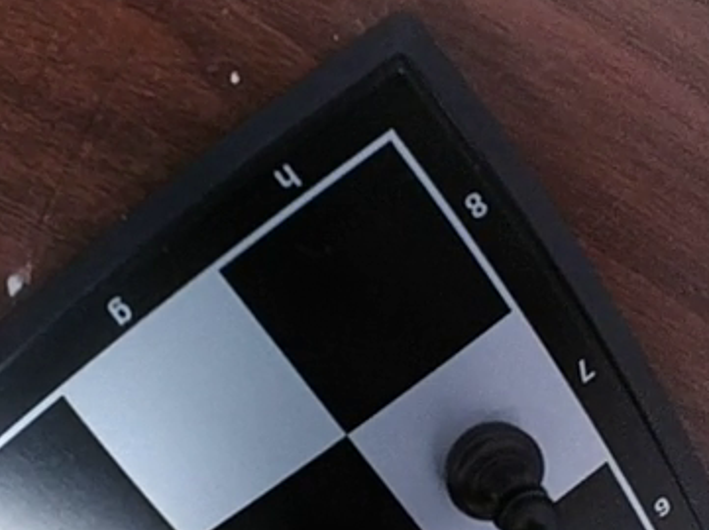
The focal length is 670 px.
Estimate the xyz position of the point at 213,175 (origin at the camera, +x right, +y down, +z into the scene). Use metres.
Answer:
(-0.020, -0.013, 0.095)

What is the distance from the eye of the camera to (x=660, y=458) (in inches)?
4.11

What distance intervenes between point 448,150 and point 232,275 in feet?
0.12

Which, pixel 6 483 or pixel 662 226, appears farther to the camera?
pixel 662 226

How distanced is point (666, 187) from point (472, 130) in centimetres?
4.7

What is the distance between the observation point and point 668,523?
0.11m

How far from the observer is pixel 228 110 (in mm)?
111

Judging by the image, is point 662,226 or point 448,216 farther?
point 662,226

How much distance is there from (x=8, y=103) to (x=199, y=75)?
3.5 centimetres

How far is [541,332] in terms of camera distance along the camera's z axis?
101 millimetres

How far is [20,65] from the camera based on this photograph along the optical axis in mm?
107

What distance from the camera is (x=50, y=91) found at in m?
0.11

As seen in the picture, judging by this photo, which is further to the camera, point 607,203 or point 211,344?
point 607,203

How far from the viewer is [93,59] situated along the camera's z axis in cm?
10.8

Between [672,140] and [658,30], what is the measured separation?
0.02 metres

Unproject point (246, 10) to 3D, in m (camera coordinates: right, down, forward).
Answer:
(-0.018, -0.044, 0.109)

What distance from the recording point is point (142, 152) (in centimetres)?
11.0

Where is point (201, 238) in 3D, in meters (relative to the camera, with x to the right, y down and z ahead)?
(-0.022, -0.004, 0.095)

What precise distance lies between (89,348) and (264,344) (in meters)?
0.03

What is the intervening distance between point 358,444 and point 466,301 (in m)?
0.03

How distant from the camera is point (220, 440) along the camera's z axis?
0.10 m
